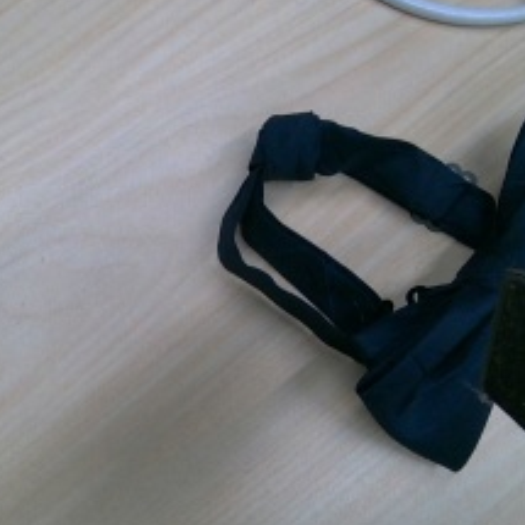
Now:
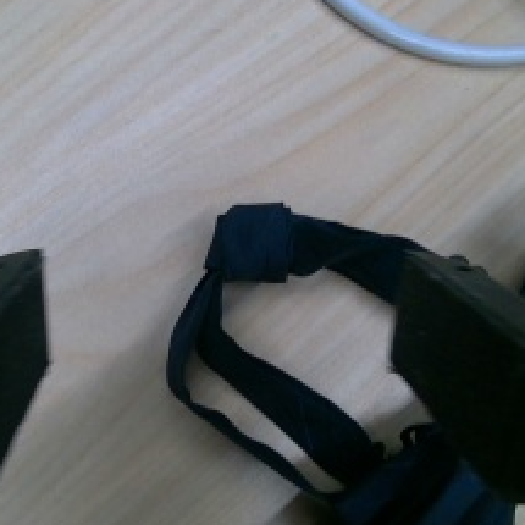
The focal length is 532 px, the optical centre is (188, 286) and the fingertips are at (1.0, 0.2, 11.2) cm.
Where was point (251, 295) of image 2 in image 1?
[286, 194]
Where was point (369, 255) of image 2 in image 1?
[379, 157]
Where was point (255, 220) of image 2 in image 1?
[289, 127]
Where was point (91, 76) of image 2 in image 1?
[158, 28]
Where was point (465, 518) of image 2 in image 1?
[460, 346]
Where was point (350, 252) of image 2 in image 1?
[365, 152]
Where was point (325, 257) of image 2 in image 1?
[346, 157]
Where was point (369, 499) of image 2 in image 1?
[380, 336]
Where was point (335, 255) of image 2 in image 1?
[353, 154]
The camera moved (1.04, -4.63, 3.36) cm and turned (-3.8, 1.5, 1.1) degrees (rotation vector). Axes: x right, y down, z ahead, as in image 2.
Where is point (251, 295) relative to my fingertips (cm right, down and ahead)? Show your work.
Same point in image 1: (286, 194)
Lens distortion: small
Without the rotation = (286, 194) rotated by (3.8, -1.5, -1.1) degrees = (271, 156)
Disparity in y = 156 - 295 = -139 px
Pixels from centre = 156 - 286 = -130 px
Depth = (focal length * move down - pixels from centre * move ahead) / disparity = (532 * (-4.63) - (-130) * 3.36) / (-139) = (-2463.16 - (-436.8)) / (-139) = -2026.36 / (-139) = 14.6 cm
Right of the camera = (x - centre x) * depth / focal length = (251 - 188) * 14.6 / 532 = 1.7 cm
Down from the camera = (y - centre y) * depth / focal length = (295 - 286) * 14.6 / 532 = 0.2 cm
From the fingertips = (right, down, depth) - fingertips = (1.7, 0.2, 14.6) - (1.0, 0.2, 11.2) = (0.7, 0.0, 3.4) cm
Would the fingertips close on that exact spot? no
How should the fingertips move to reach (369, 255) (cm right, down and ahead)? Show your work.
Same point in image 1: (379, 157)
Lens distortion: small
Without the rotation = (379, 157) rotated by (3.8, -1.5, -1.1) degrees = (364, 117)
Disparity in y = 117 - 255 = -138 px
Pixels from centre = 117 - 286 = -169 px
Depth = (focal length * move down - pixels from centre * move ahead) / disparity = (532 * (-4.63) - (-169) * 3.36) / (-138) = (-2463.16 - (-567.84)) / (-138) = -1895.32 / (-138) = 13.7 cm
Right of the camera = (x - centre x) * depth / focal length = (369 - 188) * 13.7 / 532 = 4.7 cm
Down from the camera = (y - centre y) * depth / focal length = (255 - 286) * 13.7 / 532 = -0.8 cm
From the fingertips = (right, down, depth) - fingertips = (4.7, -0.8, 13.7) - (1.0, 0.2, 11.2) = (3.7, -1.0, 2.5) cm
Would the fingertips close on that exact spot? no
